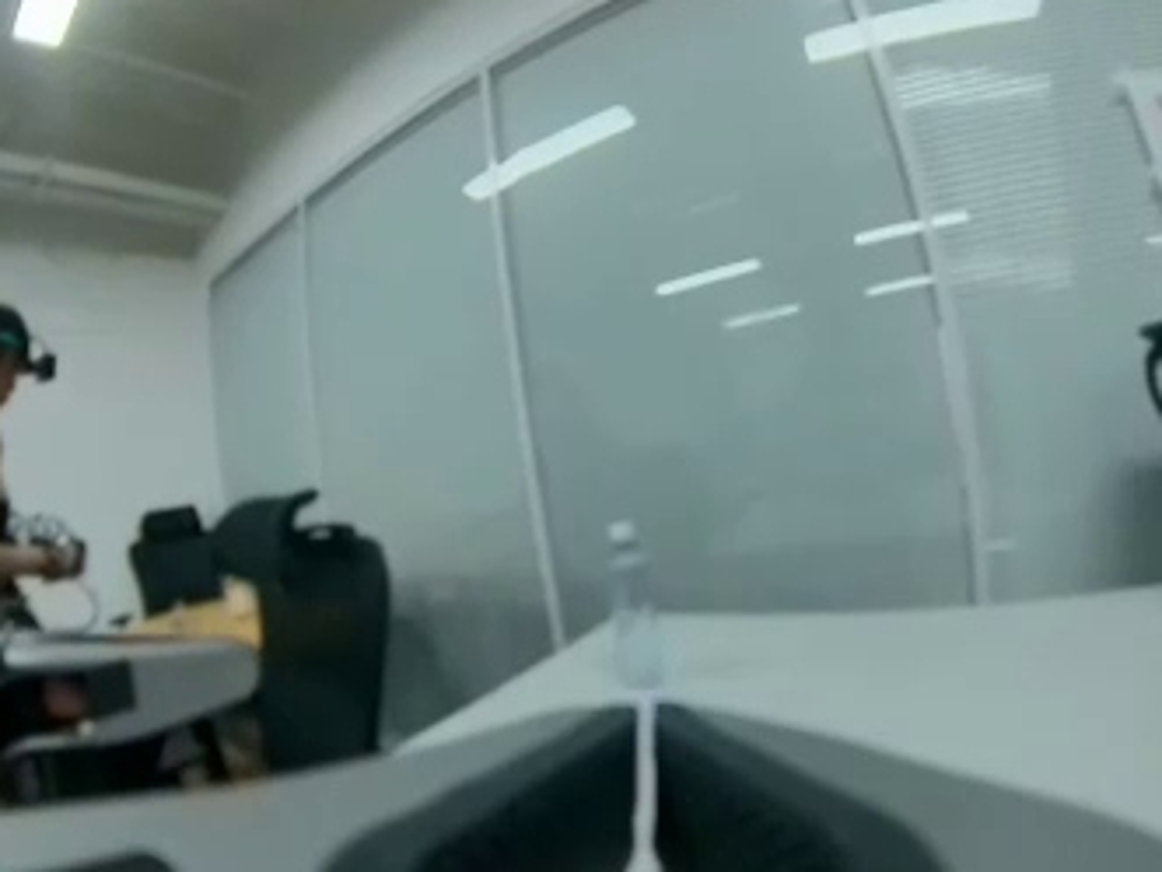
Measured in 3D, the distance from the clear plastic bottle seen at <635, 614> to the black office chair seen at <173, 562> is 283.5cm.
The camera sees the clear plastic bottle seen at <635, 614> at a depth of 69.8cm.
